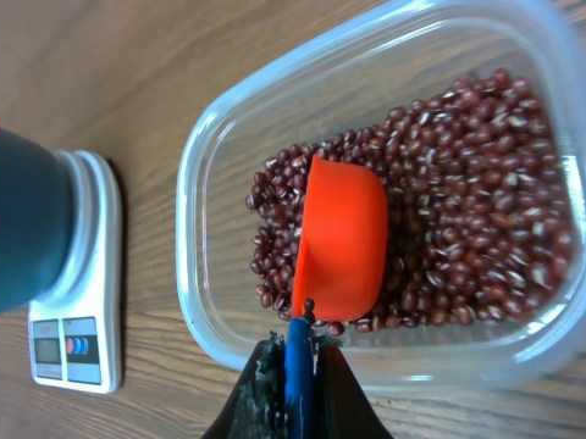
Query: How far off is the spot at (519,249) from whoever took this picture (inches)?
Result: 4.9 in.
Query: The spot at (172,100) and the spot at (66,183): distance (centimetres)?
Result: 11.3 cm.
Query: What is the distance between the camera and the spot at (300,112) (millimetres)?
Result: 244 mm.
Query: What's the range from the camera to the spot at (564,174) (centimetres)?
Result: 12.1 cm.
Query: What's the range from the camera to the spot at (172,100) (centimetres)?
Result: 34.2 cm.
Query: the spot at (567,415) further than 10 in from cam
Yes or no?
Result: No.
